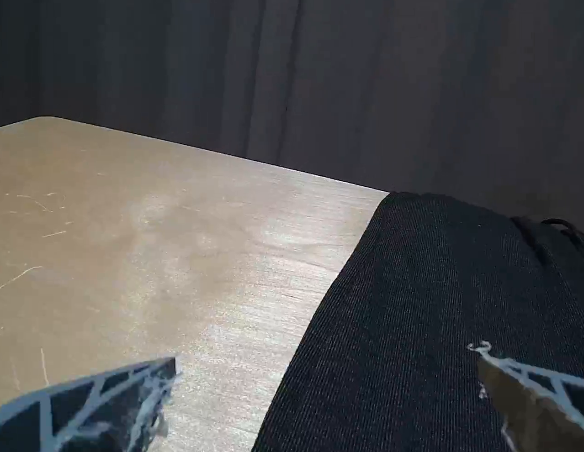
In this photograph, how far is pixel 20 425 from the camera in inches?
2.92

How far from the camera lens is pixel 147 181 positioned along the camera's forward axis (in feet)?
1.331

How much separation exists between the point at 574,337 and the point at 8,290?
13.34 inches

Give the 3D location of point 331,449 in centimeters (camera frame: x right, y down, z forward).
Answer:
(1.5, 9.1, 17.3)

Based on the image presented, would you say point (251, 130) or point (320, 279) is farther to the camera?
point (251, 130)

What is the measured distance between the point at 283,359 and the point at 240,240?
0.409 ft

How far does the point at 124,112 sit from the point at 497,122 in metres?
0.989

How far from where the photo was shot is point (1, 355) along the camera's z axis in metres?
0.200

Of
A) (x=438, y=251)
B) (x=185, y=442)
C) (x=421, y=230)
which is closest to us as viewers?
(x=185, y=442)

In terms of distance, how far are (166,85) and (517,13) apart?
2.882ft

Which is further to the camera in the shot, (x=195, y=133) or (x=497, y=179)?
(x=195, y=133)

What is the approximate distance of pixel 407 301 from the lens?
0.277m

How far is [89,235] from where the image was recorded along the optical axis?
0.309 metres

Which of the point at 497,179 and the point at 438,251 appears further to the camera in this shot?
the point at 497,179

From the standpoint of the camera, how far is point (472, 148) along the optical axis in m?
1.058

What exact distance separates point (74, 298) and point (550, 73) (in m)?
1.066

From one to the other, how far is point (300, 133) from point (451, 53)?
0.413m

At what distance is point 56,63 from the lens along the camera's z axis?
1253mm

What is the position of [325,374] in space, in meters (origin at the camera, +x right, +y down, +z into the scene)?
(0.015, 0.071, 0.209)

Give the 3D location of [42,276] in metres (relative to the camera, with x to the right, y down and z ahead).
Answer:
(-0.147, 0.029, 0.260)

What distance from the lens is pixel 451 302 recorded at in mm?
281

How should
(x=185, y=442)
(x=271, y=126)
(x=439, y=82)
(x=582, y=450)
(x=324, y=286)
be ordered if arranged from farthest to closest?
(x=271, y=126)
(x=439, y=82)
(x=324, y=286)
(x=185, y=442)
(x=582, y=450)

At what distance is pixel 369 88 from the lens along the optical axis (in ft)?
3.497
